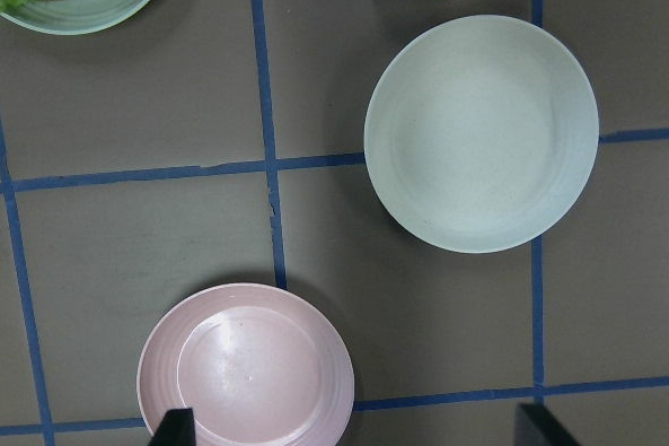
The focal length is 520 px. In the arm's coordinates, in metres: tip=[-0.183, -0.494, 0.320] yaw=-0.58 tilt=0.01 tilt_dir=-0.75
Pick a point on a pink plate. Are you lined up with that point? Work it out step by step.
Pink plate: pixel (245, 382)
Going straight down, the gripper lands at: (323, 250)
Gap right in the image ≈ -0.078 m
Gap up in the image ≈ -0.129 m
Image right, in the arm's axes = (cos(yaw), sin(yaw)) = (cos(-0.58), sin(-0.58)) = (0.836, -0.548)
Image up, in the arm's axes = (-sin(yaw), cos(yaw)) = (0.548, 0.836)
Move = gap right × image right + gap up × image up = -0.078 × (0.836, -0.548) + (-0.129) × (0.548, 0.836) = (-0.136, -0.065) m
Target = tip + move = (-0.183, -0.494) + (-0.136, -0.065) = (-0.319, -0.559) m
Distance to move = √((-0.136)² + (-0.065)²) = 0.151 m
Lined up (within 0.02 m)? 0.151 ≥ 0.02, so no
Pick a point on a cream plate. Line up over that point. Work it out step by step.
Cream plate: pixel (481, 133)
Going straight down, the gripper lands at: (323, 250)
Gap right in the image ≈ 0.143 m
Gap up in the image ≈ 0.106 m
Image right, in the arm's axes = (cos(yaw), sin(yaw)) = (cos(-0.58), sin(-0.58)) = (0.836, -0.548)
Image up, in the arm's axes = (-sin(yaw), cos(yaw)) = (0.548, 0.836)
Move = gap right × image right + gap up × image up = 0.143 × (0.836, -0.548) + 0.106 × (0.548, 0.836) = (0.178, 0.010) m
Target = tip + move = (-0.183, -0.494) + (0.178, 0.010) = (-0.005, -0.484) m
Distance to move = √(0.178² + 0.010²) = 0.178 m
Lined up before the move (within 0.02 m)? 0.178 ≥ 0.02, so no
